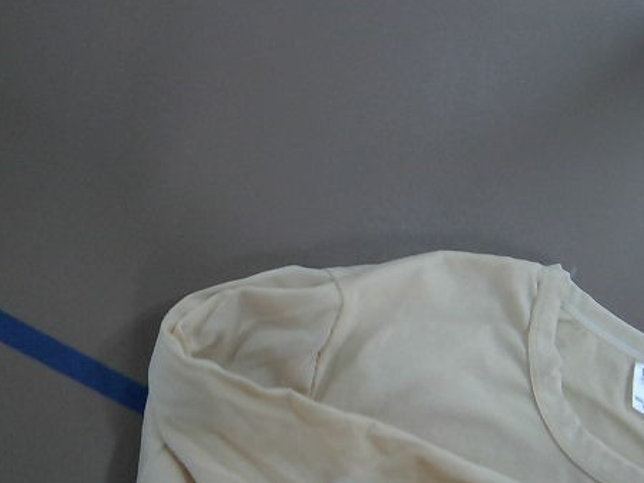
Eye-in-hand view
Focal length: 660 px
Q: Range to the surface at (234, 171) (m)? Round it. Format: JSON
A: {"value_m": 0.29}
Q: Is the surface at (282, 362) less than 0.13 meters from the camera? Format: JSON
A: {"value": false}
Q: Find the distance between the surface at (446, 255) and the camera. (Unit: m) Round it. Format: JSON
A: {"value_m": 0.33}
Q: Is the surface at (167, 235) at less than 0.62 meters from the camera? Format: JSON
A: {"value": true}
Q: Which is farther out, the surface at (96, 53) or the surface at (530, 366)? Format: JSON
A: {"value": "surface at (530, 366)"}
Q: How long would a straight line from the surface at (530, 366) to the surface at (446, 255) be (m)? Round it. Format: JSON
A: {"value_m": 0.07}
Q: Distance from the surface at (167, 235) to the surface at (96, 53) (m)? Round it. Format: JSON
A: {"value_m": 0.08}
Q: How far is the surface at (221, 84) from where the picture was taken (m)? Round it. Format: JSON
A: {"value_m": 0.30}
